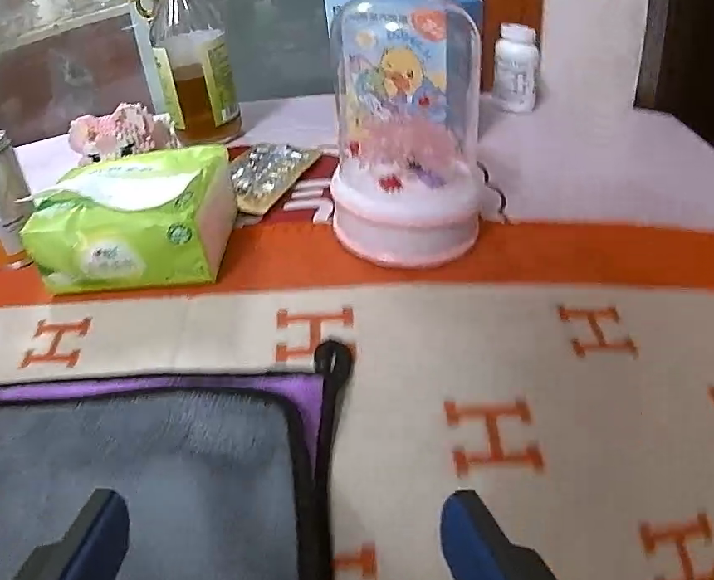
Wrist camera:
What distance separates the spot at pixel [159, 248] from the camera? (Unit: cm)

Approximately 29.9 cm.

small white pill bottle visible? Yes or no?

Yes.

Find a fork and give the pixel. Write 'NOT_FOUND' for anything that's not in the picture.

NOT_FOUND

